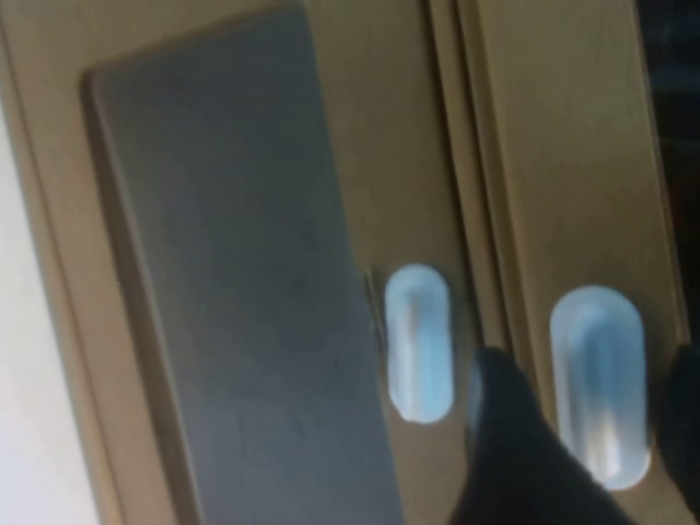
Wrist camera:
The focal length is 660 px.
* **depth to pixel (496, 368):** 10 centimetres
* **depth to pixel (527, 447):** 8 centimetres
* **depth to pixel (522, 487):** 7 centimetres
